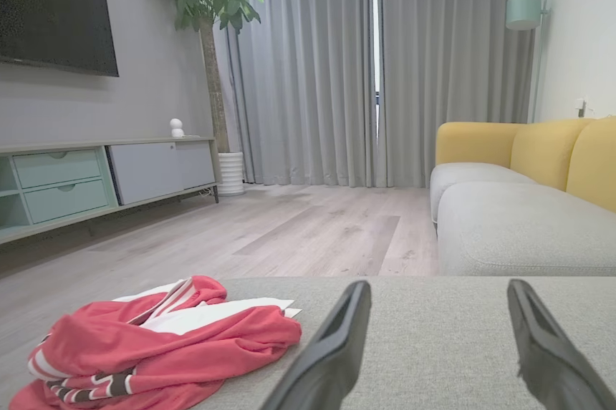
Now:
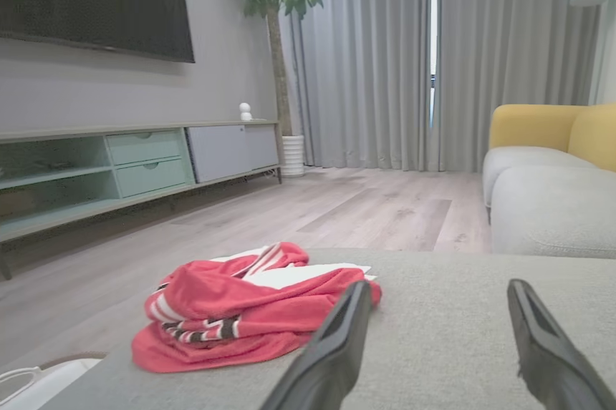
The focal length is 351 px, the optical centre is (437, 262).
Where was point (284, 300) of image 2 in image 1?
[186, 348]
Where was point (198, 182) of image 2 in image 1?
[121, 204]
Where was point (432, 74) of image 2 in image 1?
[377, 91]
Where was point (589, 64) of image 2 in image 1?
[526, 84]
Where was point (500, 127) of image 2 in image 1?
[445, 143]
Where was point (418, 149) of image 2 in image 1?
[365, 165]
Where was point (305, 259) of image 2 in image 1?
[222, 294]
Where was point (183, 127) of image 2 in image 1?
[104, 145]
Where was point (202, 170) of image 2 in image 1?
[126, 191]
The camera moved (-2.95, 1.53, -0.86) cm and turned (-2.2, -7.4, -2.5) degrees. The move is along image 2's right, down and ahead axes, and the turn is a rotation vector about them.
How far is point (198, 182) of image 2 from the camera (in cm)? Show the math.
Same point in image 1: (121, 204)
Lens distortion: too large to triangulate
Estimated depth ≈ 205.5 cm
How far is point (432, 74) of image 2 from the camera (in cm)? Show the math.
Same point in image 1: (377, 91)
Lens distortion: small
Without the rotation = (377, 91) rotated by (2.2, 7.4, 2.5) degrees = (430, 75)
Shift in x = 430 − 432 = -2 px, too small to triangulate
Estimated depth ≈ 353.6 cm
